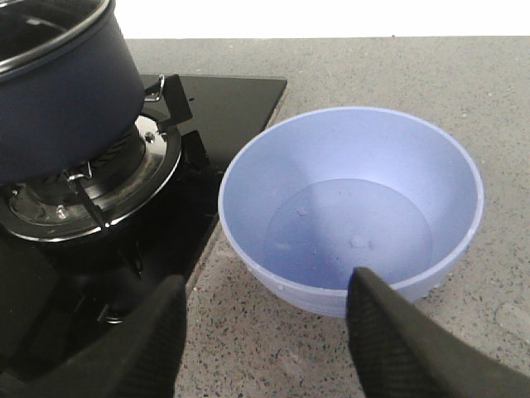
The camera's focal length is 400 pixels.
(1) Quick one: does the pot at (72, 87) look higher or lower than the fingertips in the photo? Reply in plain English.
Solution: In the photo, the pot at (72, 87) appears higher than the fingertips.
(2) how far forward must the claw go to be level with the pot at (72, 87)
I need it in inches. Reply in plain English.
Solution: Something like 7.2 inches.
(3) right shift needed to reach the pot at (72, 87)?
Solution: No.
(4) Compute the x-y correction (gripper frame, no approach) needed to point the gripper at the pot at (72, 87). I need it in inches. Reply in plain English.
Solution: Move the gripper 5.1 inches to the left and 1.6 inches up.
